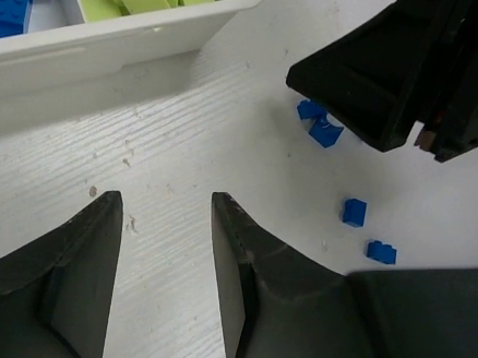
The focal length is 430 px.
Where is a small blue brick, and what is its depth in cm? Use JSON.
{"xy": [379, 251], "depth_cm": 26.7}
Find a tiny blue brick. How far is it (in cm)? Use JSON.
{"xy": [355, 207], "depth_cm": 26.8}
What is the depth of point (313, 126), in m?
0.28
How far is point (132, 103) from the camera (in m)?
0.25
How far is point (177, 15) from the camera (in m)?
0.20
